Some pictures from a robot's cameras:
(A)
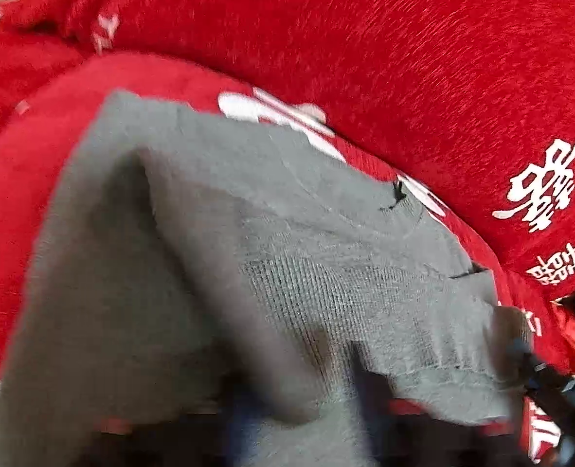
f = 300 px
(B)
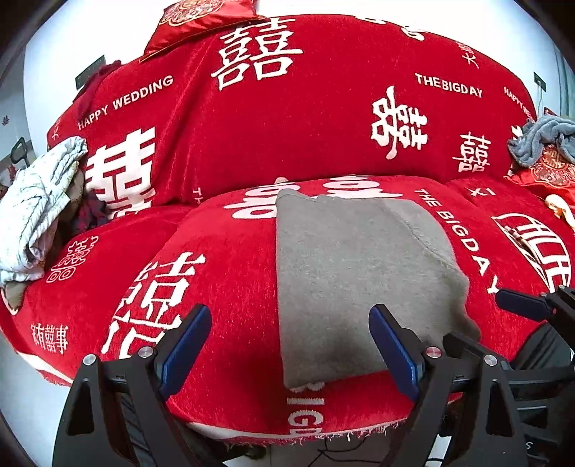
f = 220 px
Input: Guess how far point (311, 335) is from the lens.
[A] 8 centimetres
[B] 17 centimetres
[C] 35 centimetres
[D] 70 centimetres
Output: B
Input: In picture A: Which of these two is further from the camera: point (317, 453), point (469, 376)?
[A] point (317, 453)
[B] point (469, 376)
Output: B
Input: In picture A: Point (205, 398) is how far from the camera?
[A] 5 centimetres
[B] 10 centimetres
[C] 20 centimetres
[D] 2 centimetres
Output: B
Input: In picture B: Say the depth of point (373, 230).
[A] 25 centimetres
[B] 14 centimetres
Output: A
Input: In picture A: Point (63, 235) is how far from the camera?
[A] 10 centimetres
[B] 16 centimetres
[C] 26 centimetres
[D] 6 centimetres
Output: A
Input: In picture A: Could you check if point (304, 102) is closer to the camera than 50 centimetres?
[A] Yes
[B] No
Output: A
